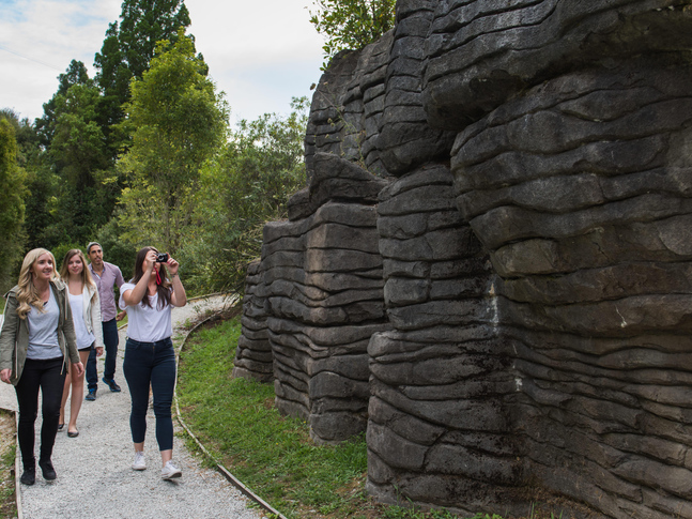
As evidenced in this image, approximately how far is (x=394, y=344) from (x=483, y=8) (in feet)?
8.57

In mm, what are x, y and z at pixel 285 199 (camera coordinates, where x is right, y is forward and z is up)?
(-1510, 15293, 1487)

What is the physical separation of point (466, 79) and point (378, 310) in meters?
3.22

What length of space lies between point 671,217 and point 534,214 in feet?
2.73

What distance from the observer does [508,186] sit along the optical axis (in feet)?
13.2

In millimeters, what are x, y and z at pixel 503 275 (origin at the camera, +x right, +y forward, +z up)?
(1138, 4432, -116)

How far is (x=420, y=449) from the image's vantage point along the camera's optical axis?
4.68 meters

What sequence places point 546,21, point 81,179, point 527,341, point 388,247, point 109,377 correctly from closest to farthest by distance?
point 546,21, point 527,341, point 388,247, point 109,377, point 81,179

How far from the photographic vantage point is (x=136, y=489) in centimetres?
529

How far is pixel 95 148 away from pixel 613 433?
1502 inches

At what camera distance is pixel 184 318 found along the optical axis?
56.3 ft

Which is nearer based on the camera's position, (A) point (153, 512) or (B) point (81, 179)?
(A) point (153, 512)

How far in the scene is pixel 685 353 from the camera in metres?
3.46

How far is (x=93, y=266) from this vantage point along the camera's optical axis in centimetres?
820

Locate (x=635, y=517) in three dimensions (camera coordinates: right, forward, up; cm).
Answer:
(176, 372, -157)

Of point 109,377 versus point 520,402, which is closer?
point 520,402

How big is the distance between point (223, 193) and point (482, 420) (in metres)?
12.9

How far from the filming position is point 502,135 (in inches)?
157

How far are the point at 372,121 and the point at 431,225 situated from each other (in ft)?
16.0

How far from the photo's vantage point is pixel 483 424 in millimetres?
4544

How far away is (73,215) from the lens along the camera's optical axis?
3616 centimetres

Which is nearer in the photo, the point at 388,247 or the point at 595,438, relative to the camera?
the point at 595,438

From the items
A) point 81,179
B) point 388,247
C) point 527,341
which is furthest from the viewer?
point 81,179
